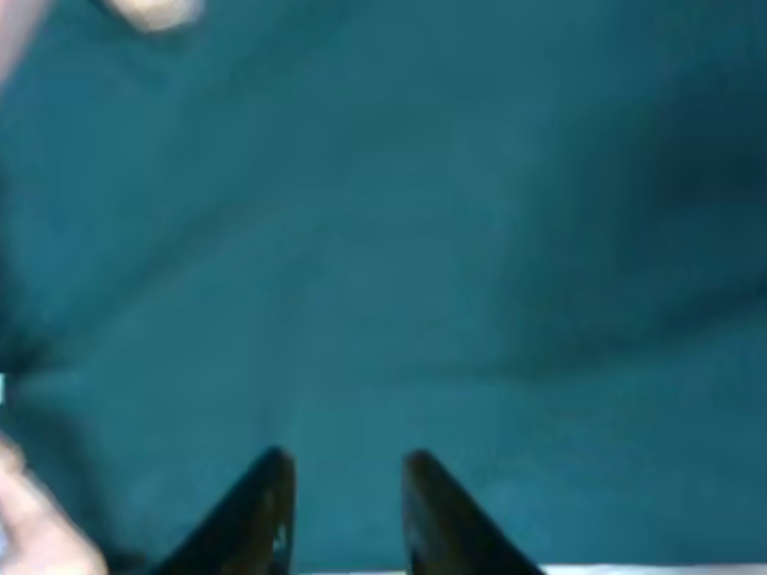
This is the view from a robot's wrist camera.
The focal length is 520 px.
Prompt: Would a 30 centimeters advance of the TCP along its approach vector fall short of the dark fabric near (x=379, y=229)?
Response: no

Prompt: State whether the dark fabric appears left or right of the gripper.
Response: right

